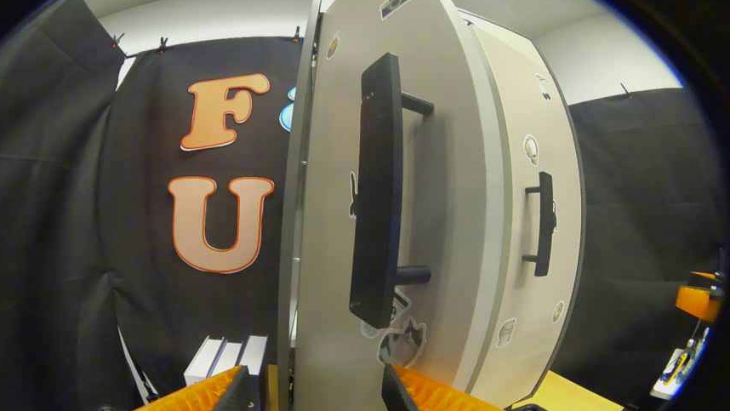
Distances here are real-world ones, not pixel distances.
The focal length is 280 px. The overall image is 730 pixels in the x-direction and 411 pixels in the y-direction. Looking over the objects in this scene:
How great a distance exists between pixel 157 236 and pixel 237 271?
0.916 feet

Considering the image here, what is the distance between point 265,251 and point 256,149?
343 millimetres

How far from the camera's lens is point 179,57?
74.0 centimetres

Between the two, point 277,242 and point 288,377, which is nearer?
point 288,377

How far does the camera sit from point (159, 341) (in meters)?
0.562

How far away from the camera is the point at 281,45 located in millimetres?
872

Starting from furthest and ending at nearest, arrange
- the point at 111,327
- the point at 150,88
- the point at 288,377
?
1. the point at 150,88
2. the point at 111,327
3. the point at 288,377

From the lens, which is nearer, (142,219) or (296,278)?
(296,278)

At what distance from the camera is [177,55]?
0.740 meters

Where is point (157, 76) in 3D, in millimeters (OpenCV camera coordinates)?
(-725, -600, 690)

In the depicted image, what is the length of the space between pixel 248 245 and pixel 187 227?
192mm

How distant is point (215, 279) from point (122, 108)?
0.765 m

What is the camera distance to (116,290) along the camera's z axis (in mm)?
515

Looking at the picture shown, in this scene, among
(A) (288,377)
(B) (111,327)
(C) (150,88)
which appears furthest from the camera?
(C) (150,88)

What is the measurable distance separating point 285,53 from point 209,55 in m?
0.297

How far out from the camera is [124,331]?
1.631 ft

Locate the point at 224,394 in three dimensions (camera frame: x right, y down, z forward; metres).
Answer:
(-0.063, 0.099, 0.084)

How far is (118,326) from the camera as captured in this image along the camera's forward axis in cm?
48.7

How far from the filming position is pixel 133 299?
544 millimetres

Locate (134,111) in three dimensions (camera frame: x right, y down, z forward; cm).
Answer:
(-74.9, -41.0, 63.1)

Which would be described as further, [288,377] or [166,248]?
[166,248]

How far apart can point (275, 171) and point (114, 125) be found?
615 millimetres

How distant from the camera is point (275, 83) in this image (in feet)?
2.665
